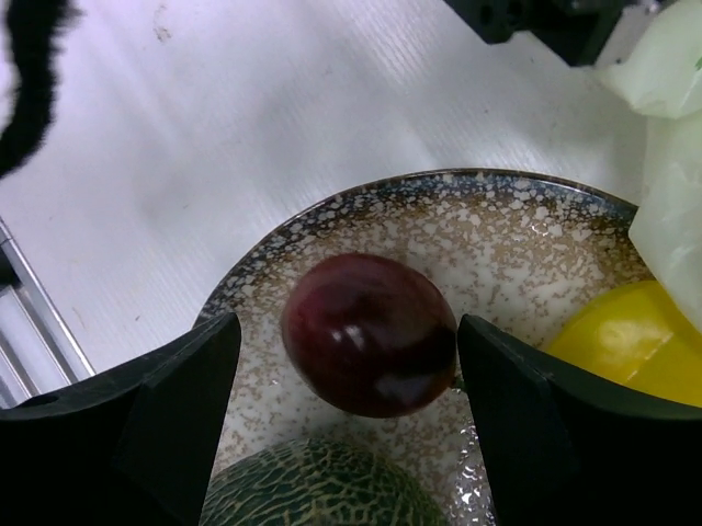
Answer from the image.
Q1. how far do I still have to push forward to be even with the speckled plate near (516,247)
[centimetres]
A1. About 3.6 centimetres

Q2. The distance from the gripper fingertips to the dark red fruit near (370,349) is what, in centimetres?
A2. About 1.5 centimetres

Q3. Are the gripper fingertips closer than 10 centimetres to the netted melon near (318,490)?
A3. Yes

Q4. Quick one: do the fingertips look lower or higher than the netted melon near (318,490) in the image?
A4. Higher

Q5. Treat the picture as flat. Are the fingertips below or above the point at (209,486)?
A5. Above

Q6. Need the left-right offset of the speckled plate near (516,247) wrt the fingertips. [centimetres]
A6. Right by 6.7 centimetres

